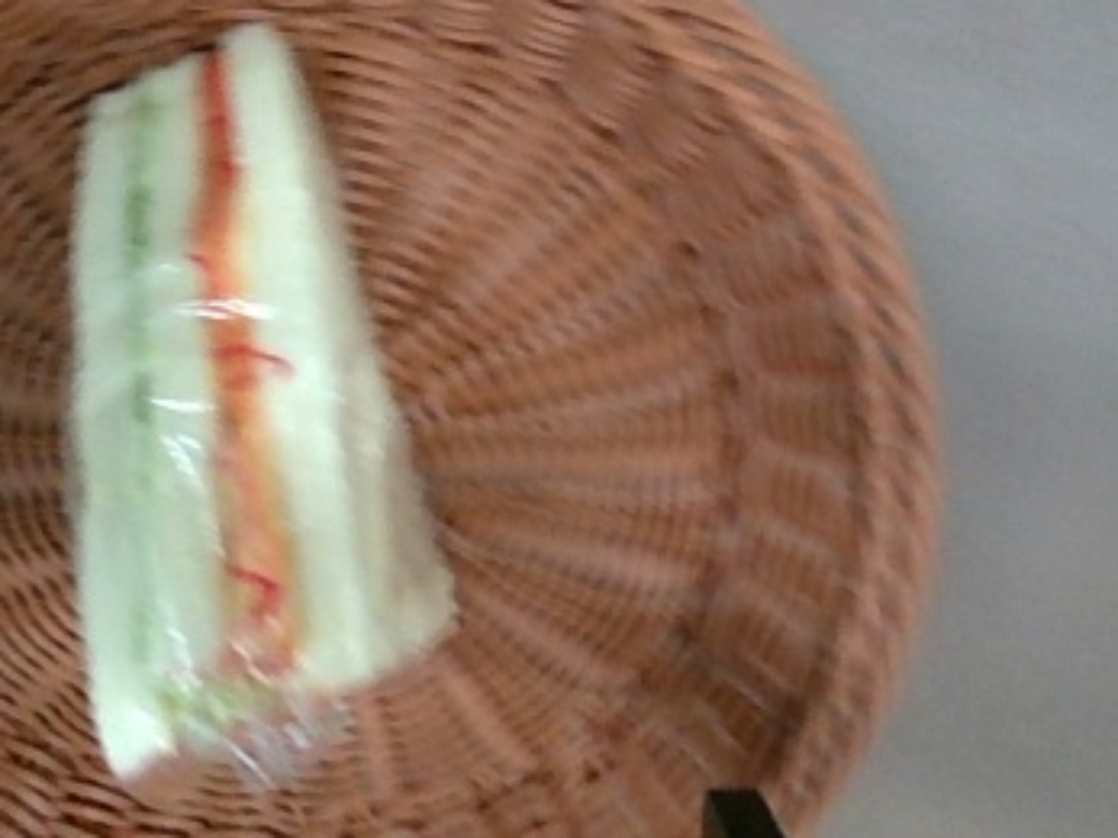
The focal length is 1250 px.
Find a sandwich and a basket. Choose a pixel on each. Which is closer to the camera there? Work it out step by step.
Sandwich: pixel (236, 407), depth: about 22.4 cm
Basket: pixel (613, 340), depth: about 31.0 cm
Comparison: 22.4 < 31.0
Closer to the camera: sandwich
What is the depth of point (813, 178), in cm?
25.9
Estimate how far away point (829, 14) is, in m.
0.307
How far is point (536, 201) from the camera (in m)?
0.302
